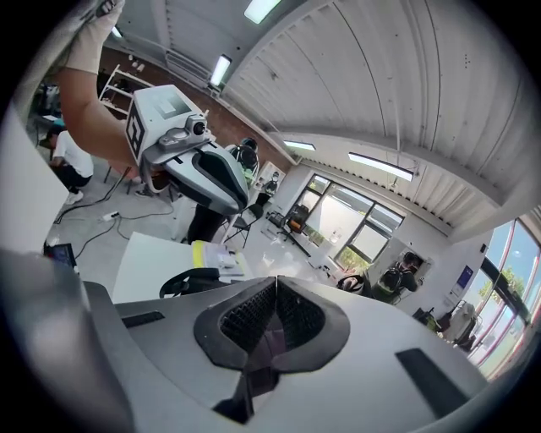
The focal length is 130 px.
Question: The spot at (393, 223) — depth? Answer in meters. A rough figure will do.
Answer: Approximately 2.76 meters.

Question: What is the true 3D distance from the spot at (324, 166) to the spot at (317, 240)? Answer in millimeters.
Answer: That's roughly 2744 millimeters.

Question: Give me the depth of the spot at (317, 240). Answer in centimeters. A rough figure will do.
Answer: 418 centimeters from the camera.

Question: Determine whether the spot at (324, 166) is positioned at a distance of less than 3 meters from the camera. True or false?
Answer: False.

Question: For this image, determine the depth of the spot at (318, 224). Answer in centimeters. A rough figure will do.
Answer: About 432 centimeters.

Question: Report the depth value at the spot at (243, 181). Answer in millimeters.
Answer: About 178 millimeters.

